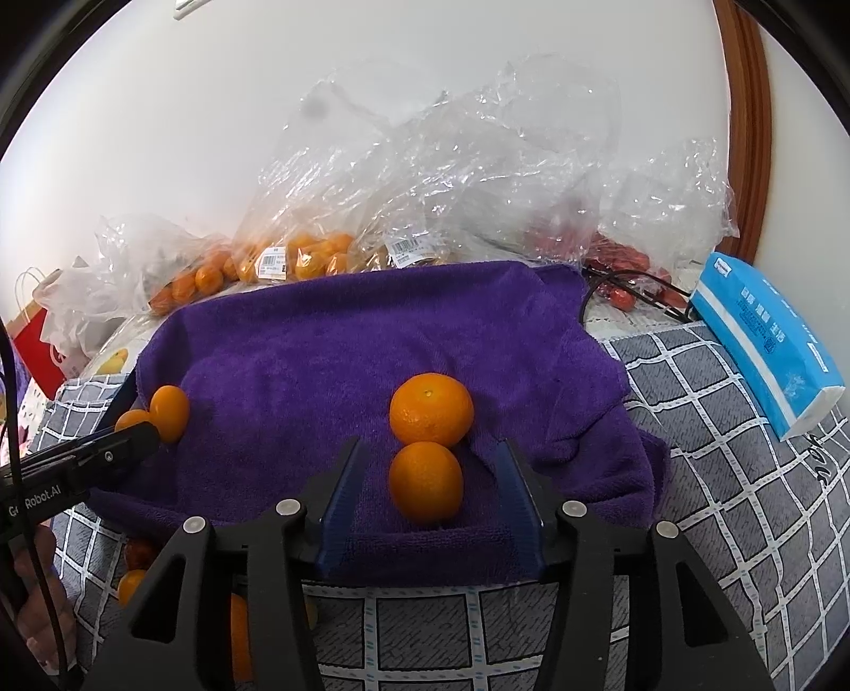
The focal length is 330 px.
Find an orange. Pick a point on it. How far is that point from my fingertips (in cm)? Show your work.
Where the fingertips would meet: at (434, 453), depth ≈ 12.9 cm
Orange: at (432, 406), depth ≈ 14.7 cm
Ahead = object depth - fingertip depth = 14.7 - 12.9 = 1.8 cm
Right of the fingertips ≈ -0.1 cm
Down from the fingertips ≈ -1.7 cm
Straight-line distance = √(ahead² + right² + down²) = √(1.8² + (-0.1)² + (-1.7)²) = 2.5 cm
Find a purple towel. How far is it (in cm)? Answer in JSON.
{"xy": [285, 372], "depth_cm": 21.5}
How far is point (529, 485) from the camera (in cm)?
8.5
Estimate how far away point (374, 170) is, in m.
0.299
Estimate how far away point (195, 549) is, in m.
0.051
